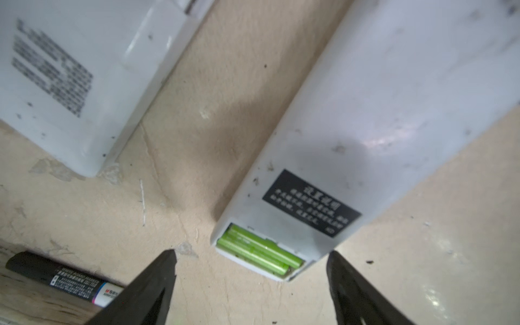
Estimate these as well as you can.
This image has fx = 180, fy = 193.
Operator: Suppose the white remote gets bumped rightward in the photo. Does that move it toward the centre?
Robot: No
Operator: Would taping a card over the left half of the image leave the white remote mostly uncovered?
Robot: Yes
